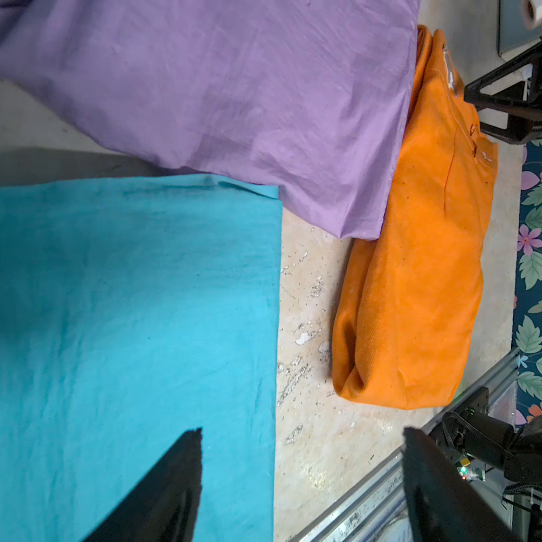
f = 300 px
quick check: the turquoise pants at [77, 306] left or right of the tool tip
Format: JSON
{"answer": "left"}
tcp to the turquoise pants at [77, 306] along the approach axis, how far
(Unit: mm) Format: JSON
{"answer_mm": 48}
